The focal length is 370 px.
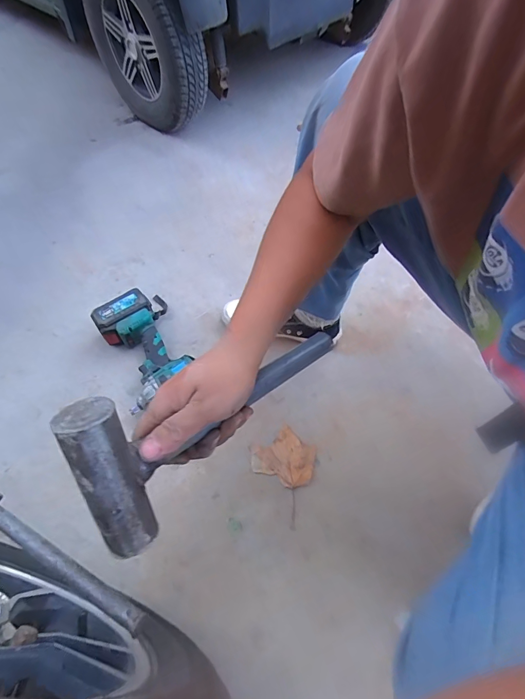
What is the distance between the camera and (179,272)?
2.990 feet

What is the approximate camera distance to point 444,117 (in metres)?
0.214

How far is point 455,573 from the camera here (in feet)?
1.120

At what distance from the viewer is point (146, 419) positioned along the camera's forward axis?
304mm

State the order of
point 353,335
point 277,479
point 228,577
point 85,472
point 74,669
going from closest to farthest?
1. point 85,472
2. point 74,669
3. point 228,577
4. point 277,479
5. point 353,335

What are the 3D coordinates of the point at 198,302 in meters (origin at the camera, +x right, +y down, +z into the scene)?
(-0.148, -0.109, 0.866)

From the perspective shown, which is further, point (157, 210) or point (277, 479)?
point (157, 210)

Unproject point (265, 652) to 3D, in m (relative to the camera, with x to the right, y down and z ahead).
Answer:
(0.004, 0.416, 0.528)

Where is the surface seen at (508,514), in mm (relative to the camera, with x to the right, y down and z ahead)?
(228, 152, 353)

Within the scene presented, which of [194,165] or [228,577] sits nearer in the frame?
[228,577]

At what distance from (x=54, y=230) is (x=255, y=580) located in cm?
96.1

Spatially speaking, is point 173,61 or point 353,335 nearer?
point 353,335

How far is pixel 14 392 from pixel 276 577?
0.599 meters

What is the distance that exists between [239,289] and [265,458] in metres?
0.405

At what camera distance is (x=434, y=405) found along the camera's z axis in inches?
28.89

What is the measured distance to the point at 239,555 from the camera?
601mm

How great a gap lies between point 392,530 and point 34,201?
1.200 m

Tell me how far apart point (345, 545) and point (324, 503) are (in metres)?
0.067

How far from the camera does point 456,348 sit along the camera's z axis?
0.792 meters

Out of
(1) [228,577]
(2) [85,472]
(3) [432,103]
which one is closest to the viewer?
(3) [432,103]

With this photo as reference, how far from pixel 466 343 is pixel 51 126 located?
138.3 centimetres

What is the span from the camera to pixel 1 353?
2.554 ft

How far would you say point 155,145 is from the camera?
118.6 centimetres
